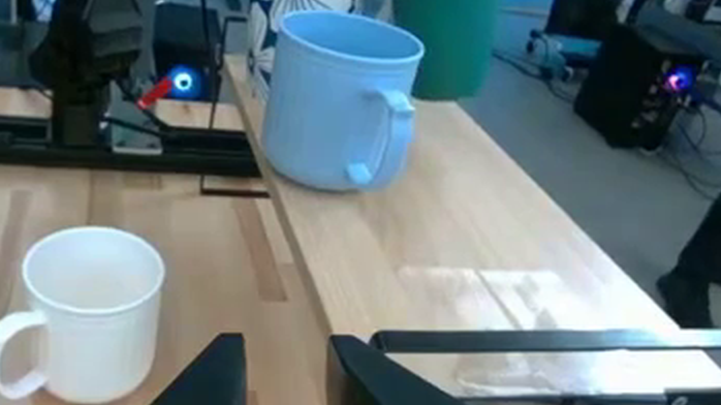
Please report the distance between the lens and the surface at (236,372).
3.4 inches
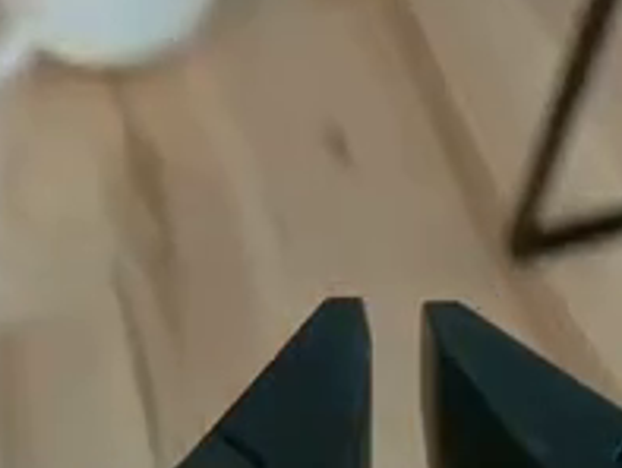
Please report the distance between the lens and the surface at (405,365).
12.5 inches
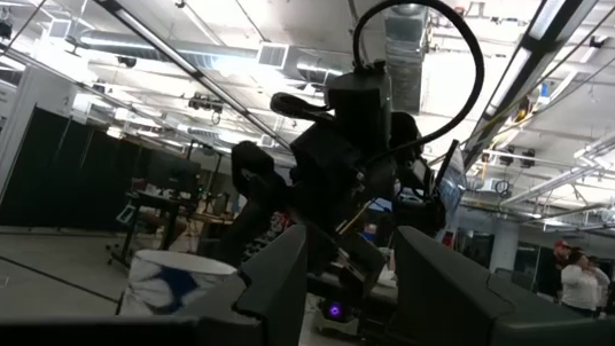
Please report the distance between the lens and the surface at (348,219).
13.7 inches
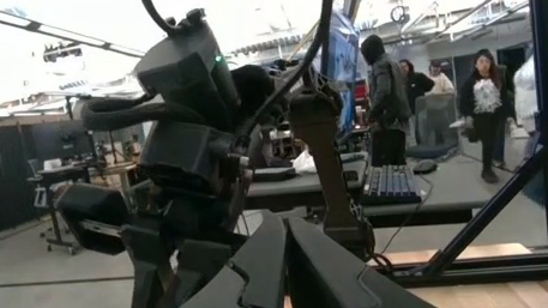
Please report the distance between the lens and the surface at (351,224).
29.0 inches
